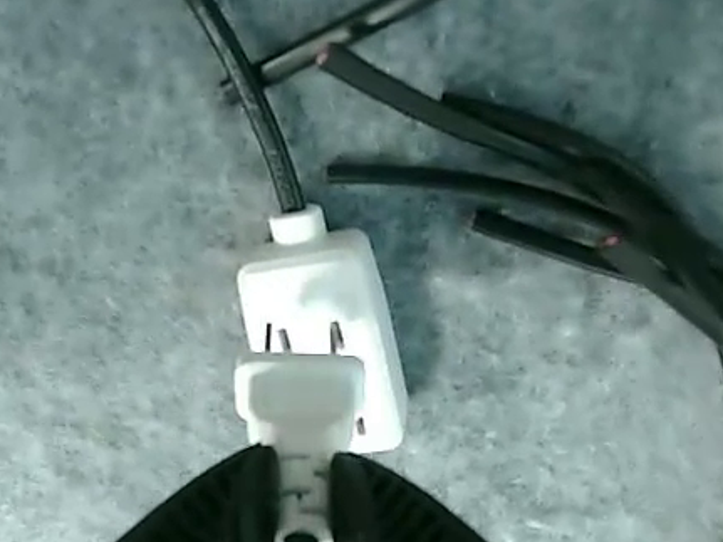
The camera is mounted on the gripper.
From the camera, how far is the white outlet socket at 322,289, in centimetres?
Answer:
16.0
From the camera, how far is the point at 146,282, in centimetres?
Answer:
17.9
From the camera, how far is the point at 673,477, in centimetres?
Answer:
19.3
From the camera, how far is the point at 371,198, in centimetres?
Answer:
17.0
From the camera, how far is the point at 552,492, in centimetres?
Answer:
19.6
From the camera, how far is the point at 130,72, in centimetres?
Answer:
16.2
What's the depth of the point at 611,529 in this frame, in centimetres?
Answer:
20.0
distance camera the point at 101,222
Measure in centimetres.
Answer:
17.4
